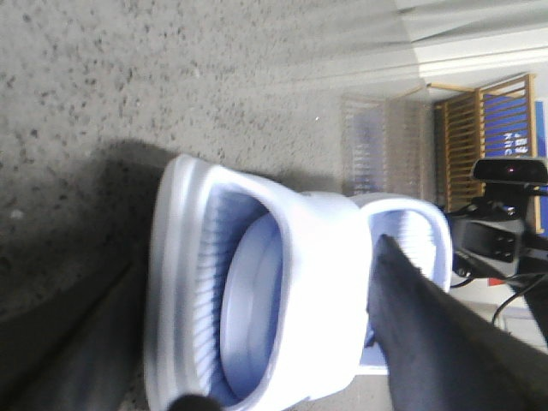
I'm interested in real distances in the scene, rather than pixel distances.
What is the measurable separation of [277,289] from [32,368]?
0.302 ft

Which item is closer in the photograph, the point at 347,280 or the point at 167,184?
the point at 167,184

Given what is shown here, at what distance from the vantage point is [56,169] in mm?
119

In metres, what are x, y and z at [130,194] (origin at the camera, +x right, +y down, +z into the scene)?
(-0.050, 0.003, 0.145)

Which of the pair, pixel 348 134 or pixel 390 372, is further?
pixel 348 134

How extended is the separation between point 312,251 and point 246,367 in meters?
0.046

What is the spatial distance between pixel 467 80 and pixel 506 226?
916 millimetres

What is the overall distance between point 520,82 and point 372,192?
2.822 ft

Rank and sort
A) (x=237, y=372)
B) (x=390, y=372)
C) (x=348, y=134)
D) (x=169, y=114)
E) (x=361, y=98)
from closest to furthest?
(x=390, y=372), (x=237, y=372), (x=169, y=114), (x=348, y=134), (x=361, y=98)

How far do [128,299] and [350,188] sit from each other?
1.117ft

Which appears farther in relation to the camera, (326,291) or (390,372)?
(326,291)

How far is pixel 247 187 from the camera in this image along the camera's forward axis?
0.453 ft

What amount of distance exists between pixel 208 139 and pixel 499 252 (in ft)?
0.933

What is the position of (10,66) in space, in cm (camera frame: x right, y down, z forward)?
(-6.7, -3.1, 10.8)

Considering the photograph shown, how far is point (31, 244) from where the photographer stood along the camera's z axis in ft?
0.366

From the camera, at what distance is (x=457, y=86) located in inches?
47.31

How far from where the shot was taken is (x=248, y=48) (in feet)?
0.748

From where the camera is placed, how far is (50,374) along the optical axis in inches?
2.51

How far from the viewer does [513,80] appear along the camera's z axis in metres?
1.131

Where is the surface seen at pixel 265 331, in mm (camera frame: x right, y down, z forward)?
(-3, 50, 144)

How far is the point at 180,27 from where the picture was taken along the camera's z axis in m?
0.173

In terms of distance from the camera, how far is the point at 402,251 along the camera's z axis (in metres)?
0.112

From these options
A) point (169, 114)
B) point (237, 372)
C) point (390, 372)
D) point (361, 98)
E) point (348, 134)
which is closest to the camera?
point (390, 372)
